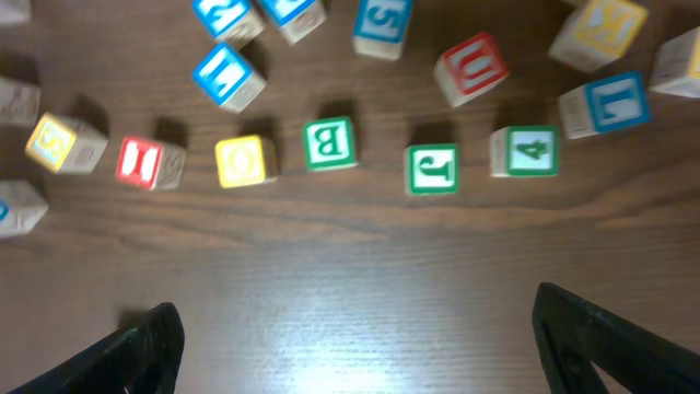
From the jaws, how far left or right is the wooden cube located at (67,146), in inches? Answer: left 7.7 inches
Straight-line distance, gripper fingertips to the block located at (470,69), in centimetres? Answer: about 17.7 centimetres
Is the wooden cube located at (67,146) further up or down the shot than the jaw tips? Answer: up
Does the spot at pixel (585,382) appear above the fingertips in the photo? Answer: no
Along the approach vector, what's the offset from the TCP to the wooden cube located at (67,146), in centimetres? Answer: about 16.2 centimetres
